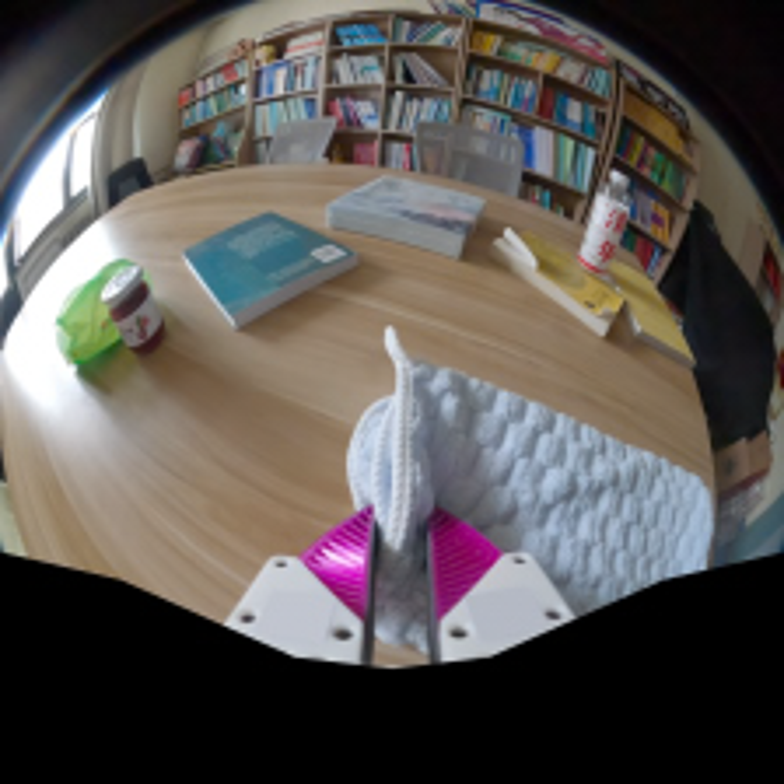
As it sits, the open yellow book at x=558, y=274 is 27 millimeters tall.
